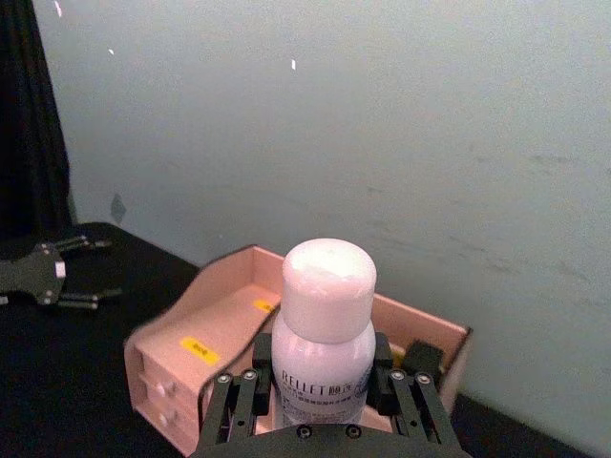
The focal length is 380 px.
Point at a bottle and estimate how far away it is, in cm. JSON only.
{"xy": [323, 336], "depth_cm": 12.3}
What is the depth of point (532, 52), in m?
0.340
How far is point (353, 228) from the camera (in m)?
0.500
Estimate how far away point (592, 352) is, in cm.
37.5
